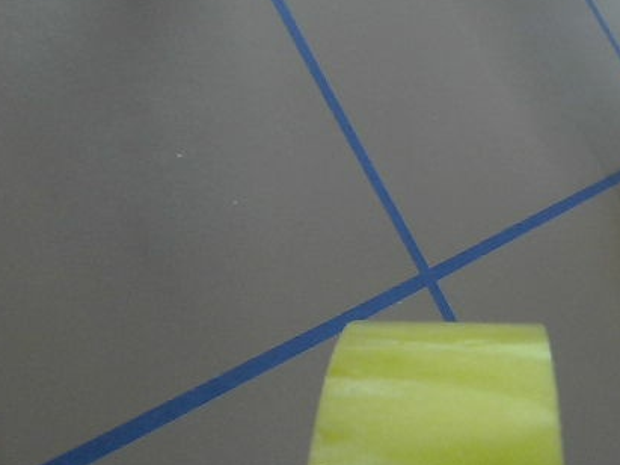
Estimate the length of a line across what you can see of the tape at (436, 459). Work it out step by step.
True span ≈ 4.9 cm
Edge pixels: (313, 446), (560, 446)
Span in pixels = 560 − 313 = 247 px
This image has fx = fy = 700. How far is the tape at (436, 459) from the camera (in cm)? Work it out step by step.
Distance from the camera = focal length × true span / span in pixels = 700 × 4.9 / 247 = 13.9 cm
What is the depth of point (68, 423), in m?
0.34
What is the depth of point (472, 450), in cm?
13.6
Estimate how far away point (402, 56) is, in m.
0.57
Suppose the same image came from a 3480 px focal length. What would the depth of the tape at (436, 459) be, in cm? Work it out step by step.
Distance from the camera = focal length × true span / span in pixels = 3480 × 4.9 / 247 = 69.0 cm
